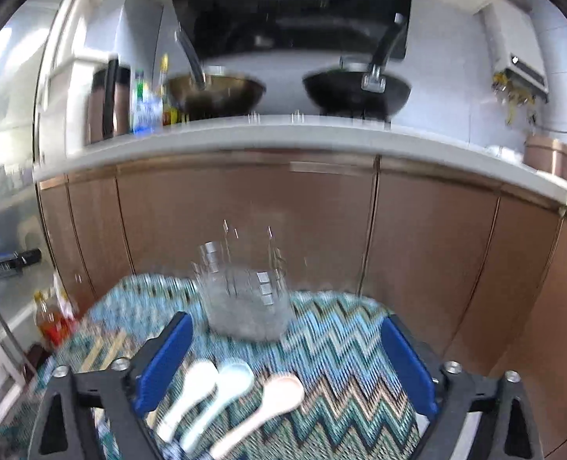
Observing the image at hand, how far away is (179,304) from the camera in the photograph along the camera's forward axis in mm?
447

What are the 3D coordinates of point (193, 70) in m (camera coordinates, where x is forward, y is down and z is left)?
(0.457, -0.387, 0.215)

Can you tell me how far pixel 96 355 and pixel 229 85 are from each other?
686 millimetres

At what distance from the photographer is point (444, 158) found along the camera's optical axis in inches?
13.79

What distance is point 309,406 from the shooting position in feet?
0.818

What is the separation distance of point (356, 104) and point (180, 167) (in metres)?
0.455

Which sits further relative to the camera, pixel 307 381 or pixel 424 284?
pixel 424 284

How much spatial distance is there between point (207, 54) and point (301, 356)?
112.8 cm

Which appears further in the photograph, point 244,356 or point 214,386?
point 244,356

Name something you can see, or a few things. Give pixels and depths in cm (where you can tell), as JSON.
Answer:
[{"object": "counter", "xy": [282, 134], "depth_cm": 38.8}, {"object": "white spoon", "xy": [190, 396], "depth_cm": 24.8}, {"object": "pinkish spoon", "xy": [266, 408], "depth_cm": 24.4}, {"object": "wire utensil holder", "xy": [245, 302]}, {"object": "pale blue spoon", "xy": [223, 396], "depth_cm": 25.5}]

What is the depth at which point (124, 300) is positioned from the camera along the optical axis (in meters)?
0.435

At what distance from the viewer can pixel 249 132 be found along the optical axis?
393 millimetres

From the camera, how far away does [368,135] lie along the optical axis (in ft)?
1.196

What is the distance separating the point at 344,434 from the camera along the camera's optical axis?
0.204m

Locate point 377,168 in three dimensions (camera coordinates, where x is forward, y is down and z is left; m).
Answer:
(0.390, -0.109, -0.163)

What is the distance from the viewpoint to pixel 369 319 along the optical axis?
39.3cm

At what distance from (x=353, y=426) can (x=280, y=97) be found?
1037mm

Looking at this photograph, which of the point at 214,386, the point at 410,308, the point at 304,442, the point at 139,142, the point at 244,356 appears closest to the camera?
the point at 304,442
